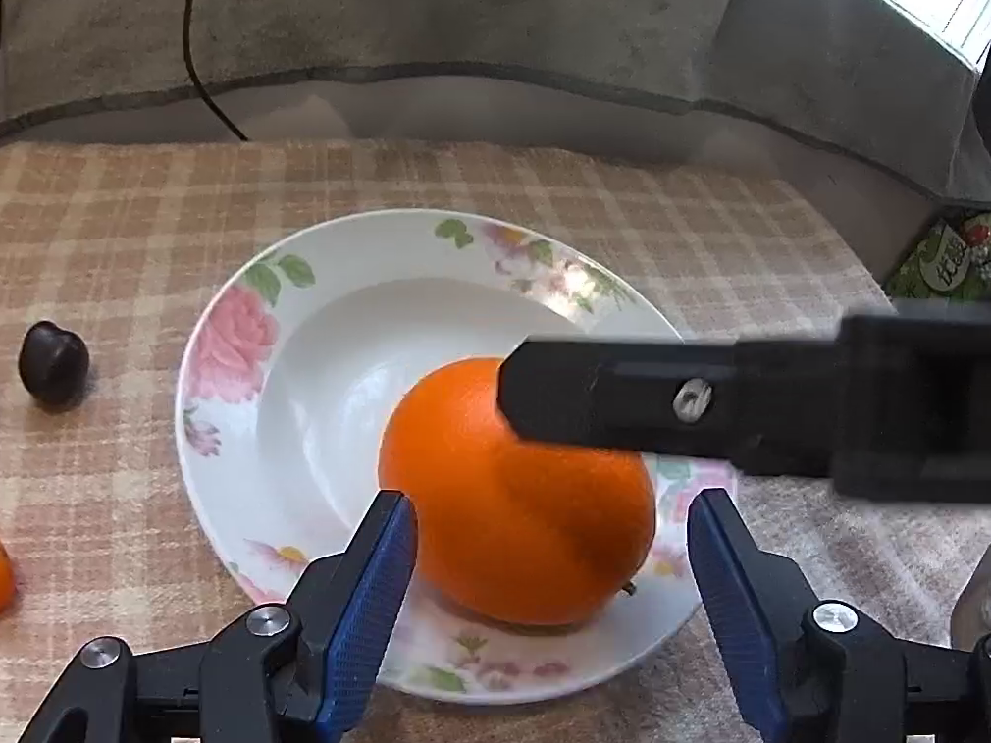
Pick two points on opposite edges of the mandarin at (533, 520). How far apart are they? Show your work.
Real size ~ 7.0 cm
Edges: (390, 420), (625, 584)
Size in the image = sqrt((625 - 390)**2 + (584 - 420)**2) = 287 px
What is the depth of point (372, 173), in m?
0.297
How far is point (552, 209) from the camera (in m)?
0.330
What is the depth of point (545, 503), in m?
0.129
